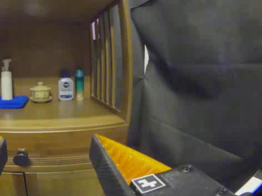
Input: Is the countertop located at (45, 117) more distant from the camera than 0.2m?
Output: Yes.
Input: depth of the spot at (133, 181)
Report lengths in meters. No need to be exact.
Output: Estimated at 0.09m.
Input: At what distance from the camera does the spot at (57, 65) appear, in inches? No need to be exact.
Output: Approximately 26in.
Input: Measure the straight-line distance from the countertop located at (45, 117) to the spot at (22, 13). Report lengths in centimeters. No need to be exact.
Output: Estimated: 40cm.
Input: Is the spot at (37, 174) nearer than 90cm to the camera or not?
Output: Yes.
